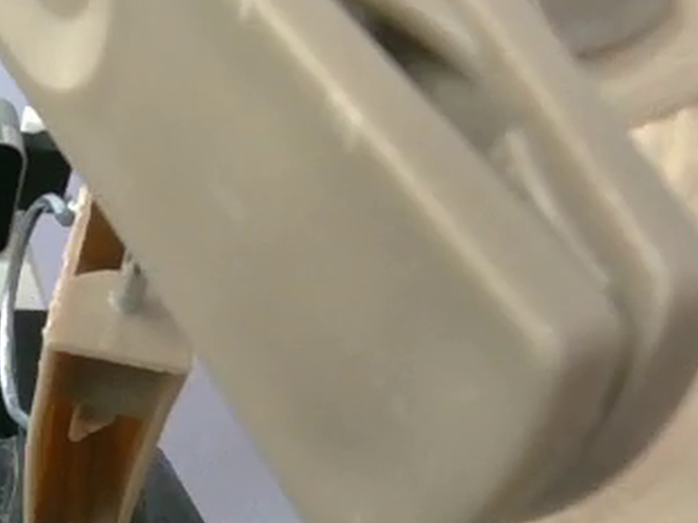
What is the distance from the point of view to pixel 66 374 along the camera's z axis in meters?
0.093

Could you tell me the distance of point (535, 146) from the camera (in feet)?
0.217

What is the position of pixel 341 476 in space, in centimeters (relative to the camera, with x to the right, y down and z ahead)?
(-0.1, 1.5, 7.1)

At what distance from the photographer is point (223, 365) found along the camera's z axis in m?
0.075

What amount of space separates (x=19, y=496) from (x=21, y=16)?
5.6cm

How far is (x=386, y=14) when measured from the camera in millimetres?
69

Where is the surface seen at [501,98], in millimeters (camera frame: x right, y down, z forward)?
(9, -10, 67)

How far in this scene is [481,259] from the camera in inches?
2.37

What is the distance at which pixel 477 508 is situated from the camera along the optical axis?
0.210 feet

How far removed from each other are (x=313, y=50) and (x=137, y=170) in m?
0.019

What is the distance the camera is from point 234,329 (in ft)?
0.241

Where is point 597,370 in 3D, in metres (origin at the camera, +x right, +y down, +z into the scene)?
(0.013, 0.006, 0.060)

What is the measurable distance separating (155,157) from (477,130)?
0.075 ft

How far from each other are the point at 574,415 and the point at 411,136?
1.9 cm

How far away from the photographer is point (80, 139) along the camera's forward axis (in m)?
0.078

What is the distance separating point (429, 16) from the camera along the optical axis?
2.67 inches
